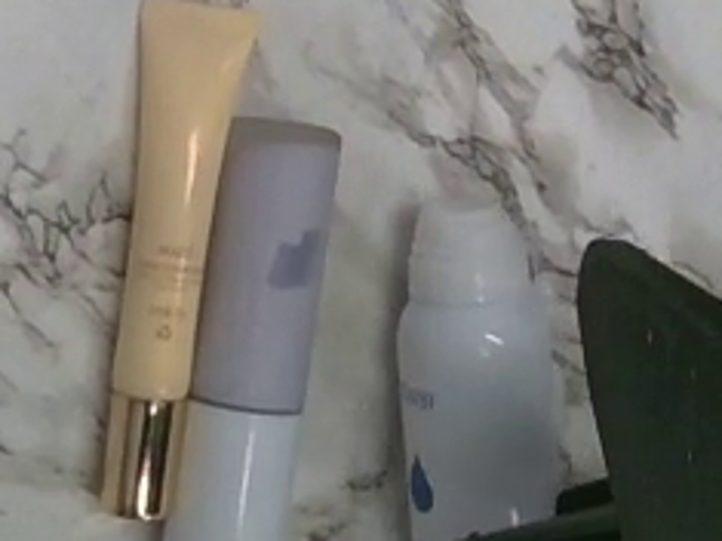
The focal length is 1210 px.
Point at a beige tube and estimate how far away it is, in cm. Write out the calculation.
Location: (198, 47)
Edge pixels: (107, 507), (203, 6)
Apparent size = √((203 - 107)² + (507 - 6)²) = 510 px
Actual size ≈ 12.5 cm
Distance = focal length × actual size / apparent size = 1210 × 12.5 / 510 = 29.7 cm
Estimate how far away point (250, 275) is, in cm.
29.4
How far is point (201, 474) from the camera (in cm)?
29.1
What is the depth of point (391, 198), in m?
0.358
